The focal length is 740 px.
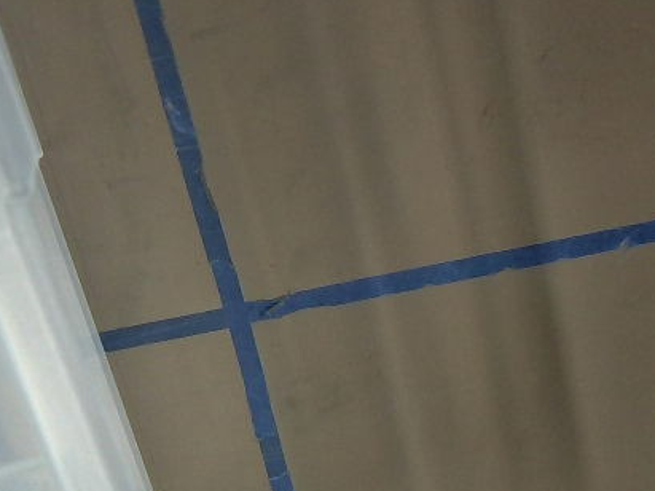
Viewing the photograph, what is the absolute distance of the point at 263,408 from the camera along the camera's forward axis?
0.348 meters

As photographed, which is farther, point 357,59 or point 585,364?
point 585,364

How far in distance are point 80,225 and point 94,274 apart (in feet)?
0.074

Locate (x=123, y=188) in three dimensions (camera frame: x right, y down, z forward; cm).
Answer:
(-8.6, -2.4, 32.1)

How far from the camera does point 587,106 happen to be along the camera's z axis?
305 millimetres

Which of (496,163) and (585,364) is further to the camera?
(585,364)

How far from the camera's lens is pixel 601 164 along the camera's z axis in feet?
1.023

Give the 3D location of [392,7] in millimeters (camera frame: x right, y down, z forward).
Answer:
(26, -95, 297)

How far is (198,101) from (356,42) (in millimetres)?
69

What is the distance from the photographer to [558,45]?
299 millimetres

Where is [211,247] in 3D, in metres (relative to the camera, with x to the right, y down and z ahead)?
(-0.050, 0.001, 0.327)

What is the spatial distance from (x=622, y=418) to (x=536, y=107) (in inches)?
6.10

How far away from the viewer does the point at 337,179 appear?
317 millimetres

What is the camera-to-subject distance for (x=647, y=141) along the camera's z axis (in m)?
0.308

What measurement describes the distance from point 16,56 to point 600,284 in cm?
26.5

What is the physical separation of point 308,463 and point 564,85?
20.9 cm

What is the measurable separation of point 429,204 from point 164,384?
0.481ft

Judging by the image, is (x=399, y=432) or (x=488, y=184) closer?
(x=488, y=184)

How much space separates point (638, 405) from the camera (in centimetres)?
34.2

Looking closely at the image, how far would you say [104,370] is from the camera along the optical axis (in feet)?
1.123

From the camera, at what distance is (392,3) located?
297mm
